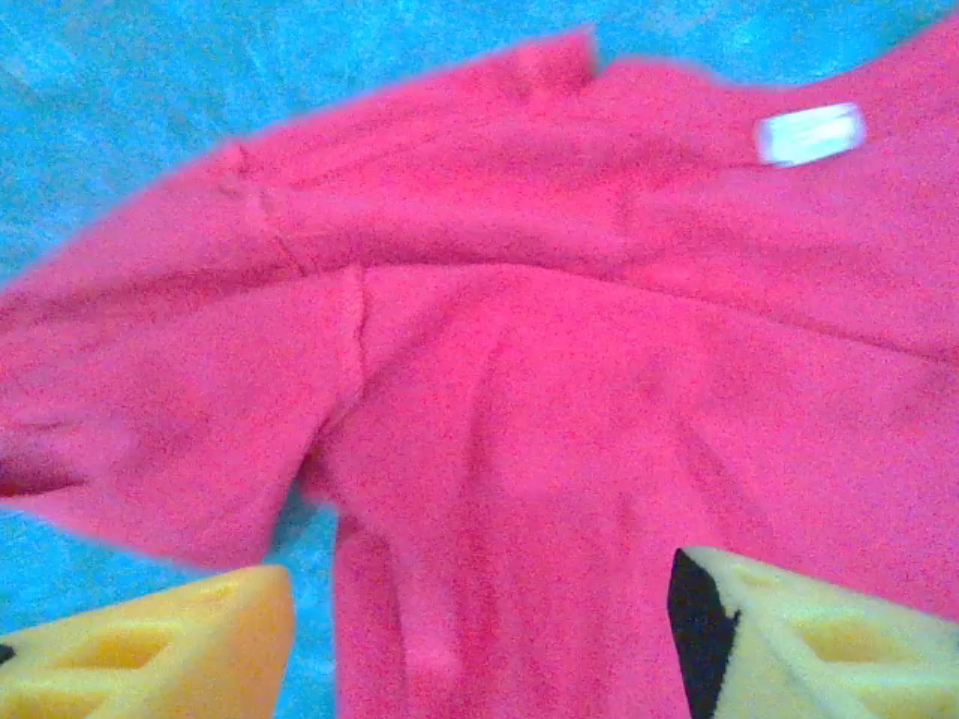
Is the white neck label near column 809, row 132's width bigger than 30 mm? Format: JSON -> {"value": false}
